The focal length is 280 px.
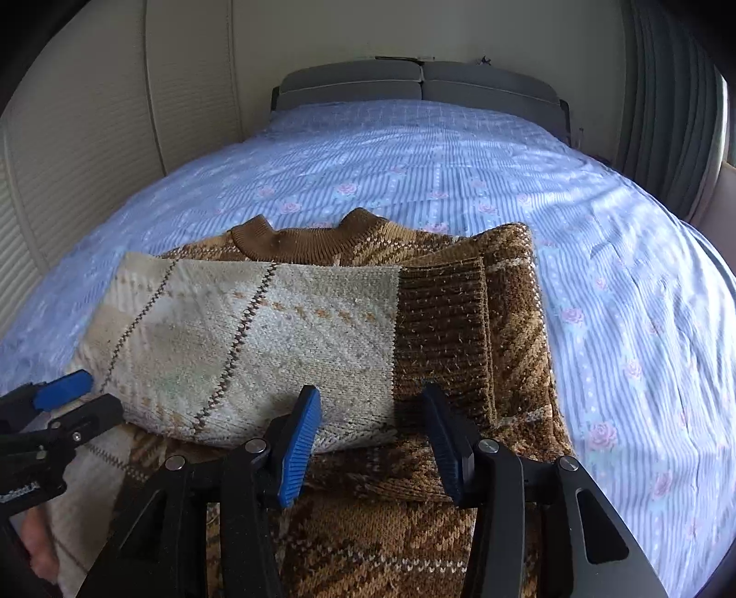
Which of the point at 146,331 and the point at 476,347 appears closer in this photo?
the point at 476,347

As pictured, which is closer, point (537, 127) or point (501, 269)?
point (501, 269)

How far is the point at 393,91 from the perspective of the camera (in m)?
1.234

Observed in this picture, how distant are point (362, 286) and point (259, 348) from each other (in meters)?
0.065

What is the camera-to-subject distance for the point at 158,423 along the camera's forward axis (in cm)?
10.8

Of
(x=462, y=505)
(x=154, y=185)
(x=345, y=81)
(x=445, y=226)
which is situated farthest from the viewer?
(x=345, y=81)

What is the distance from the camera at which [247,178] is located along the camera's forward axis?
15.46 inches

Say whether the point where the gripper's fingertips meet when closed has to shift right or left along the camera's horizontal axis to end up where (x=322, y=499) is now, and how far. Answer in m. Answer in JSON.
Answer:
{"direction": "left", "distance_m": 0.022}

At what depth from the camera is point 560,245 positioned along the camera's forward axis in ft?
0.717

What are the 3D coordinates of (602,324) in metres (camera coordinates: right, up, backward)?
(0.170, -0.006, -0.157)

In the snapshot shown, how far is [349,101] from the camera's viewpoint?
124.0 cm

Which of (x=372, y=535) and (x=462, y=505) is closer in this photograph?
(x=462, y=505)

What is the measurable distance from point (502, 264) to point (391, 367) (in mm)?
77

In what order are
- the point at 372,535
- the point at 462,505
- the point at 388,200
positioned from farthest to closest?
the point at 388,200
the point at 372,535
the point at 462,505

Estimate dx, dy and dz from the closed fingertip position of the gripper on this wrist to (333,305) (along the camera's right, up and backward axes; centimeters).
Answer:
(-2.2, 4.2, -2.1)

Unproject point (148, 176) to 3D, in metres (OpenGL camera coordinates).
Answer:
(-1.203, 0.751, -1.027)

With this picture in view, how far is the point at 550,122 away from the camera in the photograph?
111.7 centimetres

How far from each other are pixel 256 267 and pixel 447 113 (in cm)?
124.8

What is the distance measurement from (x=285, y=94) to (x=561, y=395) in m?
1.967

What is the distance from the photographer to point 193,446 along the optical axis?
11.4cm

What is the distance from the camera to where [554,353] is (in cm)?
14.5

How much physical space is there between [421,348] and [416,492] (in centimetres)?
6.4

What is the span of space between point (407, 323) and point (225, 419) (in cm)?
9.9

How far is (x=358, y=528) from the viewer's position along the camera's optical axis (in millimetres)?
90

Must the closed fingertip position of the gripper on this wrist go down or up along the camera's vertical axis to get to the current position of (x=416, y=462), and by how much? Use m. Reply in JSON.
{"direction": "down", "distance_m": 0.020}

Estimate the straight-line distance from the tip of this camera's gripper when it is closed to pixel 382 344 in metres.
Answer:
0.024

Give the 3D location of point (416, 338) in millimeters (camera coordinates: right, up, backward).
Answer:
(21, -10, -132)
